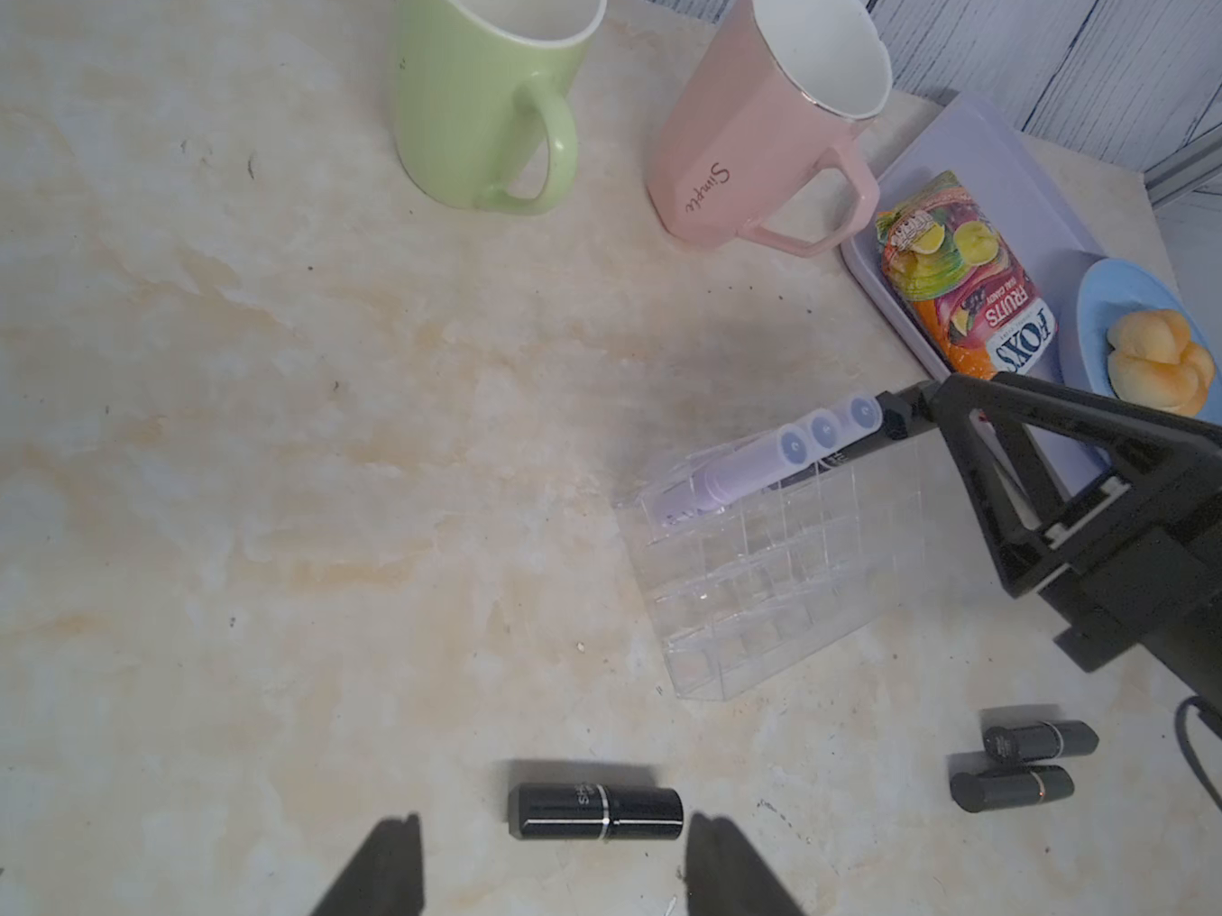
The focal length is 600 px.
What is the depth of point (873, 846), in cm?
31.1
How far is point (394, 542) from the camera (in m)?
0.26
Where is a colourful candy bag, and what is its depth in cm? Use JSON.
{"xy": [952, 269], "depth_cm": 39.2}
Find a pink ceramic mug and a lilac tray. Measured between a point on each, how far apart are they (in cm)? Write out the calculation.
Pink ceramic mug: at (790, 81), depth: about 25.8 cm
Lilac tray: at (970, 145), depth: about 49.5 cm
Gap across the image: about 26.6 cm
Depth gap = 49.5 - 25.8 = 23.7 cm
Total distance = sqrt(gap across the image^2 + depth gap^2) = sqrt(26.6^2 + 23.7^2) = 35.6 cm
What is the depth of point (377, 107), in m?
0.31
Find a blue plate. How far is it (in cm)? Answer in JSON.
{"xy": [1121, 288], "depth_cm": 49.5}
